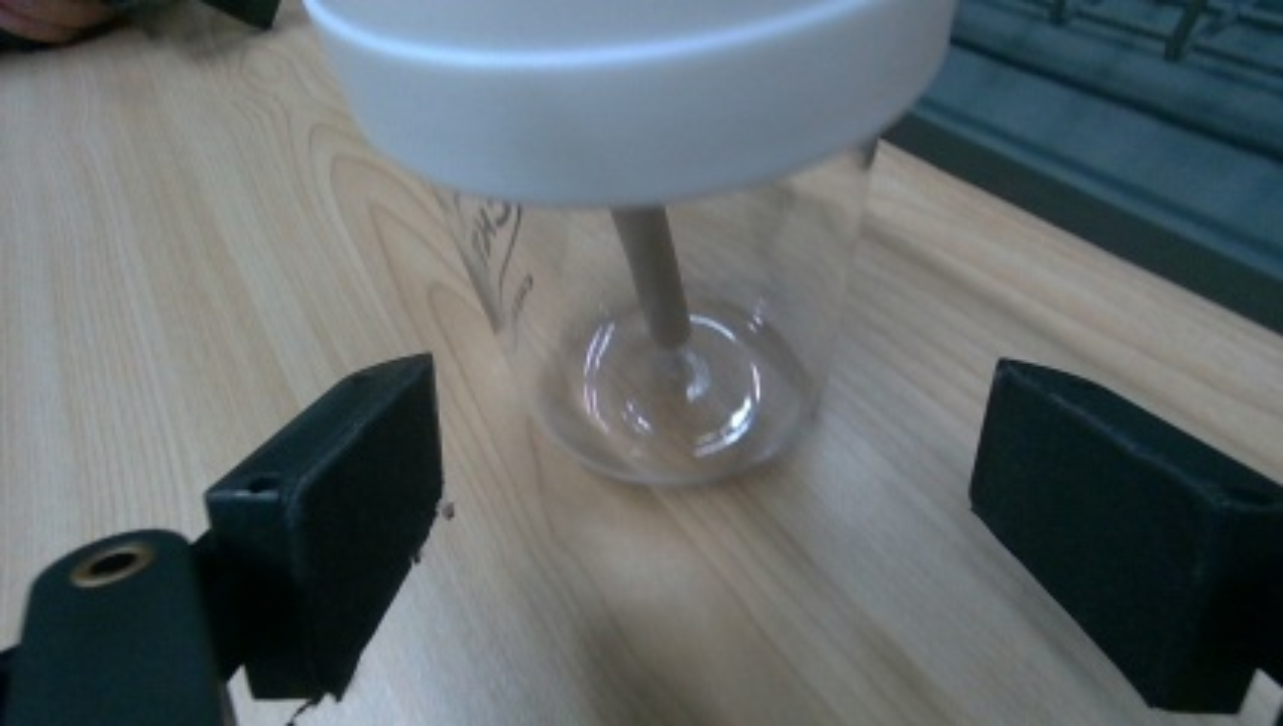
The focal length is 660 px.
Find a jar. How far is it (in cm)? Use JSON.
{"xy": [639, 137], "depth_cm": 6.4}
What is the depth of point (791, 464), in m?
0.15
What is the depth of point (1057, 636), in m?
0.12
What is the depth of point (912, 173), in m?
0.20
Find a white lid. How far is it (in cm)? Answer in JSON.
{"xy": [555, 101], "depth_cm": 6.2}
